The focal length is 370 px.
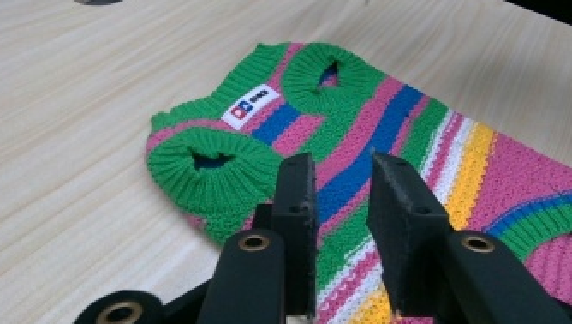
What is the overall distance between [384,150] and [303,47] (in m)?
0.100

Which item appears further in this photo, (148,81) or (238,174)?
(148,81)

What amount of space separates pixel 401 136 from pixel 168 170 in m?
0.134

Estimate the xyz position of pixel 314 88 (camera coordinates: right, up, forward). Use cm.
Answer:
(1.9, 4.9, 24.6)

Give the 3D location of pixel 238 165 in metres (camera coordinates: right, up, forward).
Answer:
(-0.023, -0.002, 0.188)

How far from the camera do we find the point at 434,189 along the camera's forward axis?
200mm

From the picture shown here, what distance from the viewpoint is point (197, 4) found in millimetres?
322

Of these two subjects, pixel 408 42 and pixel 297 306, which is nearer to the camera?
pixel 297 306

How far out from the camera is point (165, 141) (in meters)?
0.203

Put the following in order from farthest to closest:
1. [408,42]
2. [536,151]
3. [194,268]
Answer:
[408,42] → [536,151] → [194,268]

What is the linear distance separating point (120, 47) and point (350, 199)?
205 mm

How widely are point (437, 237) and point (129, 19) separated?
0.995ft

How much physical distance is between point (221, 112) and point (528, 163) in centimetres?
18.8

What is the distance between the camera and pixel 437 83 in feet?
0.887

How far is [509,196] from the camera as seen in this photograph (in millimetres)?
198

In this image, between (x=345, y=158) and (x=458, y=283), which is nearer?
(x=458, y=283)

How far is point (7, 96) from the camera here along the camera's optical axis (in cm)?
24.2

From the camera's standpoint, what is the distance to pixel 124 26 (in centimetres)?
29.6

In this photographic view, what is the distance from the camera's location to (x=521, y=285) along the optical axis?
2.28 inches

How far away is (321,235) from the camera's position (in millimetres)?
180

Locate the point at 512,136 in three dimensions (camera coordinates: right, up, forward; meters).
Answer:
(0.152, 0.017, 0.239)

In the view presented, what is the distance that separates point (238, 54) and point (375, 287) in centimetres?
19.5

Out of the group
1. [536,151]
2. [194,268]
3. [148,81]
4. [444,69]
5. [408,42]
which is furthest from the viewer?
[408,42]
